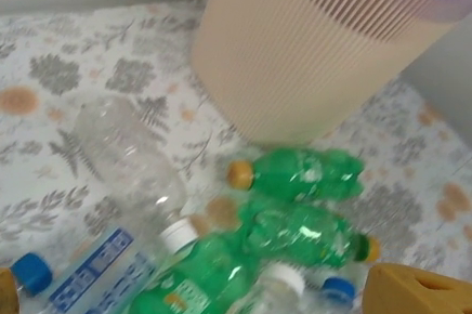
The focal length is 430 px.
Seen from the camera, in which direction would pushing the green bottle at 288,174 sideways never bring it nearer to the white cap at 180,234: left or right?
Right
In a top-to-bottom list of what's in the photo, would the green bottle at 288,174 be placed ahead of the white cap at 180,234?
Yes
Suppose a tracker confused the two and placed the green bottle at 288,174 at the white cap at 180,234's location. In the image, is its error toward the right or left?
Left
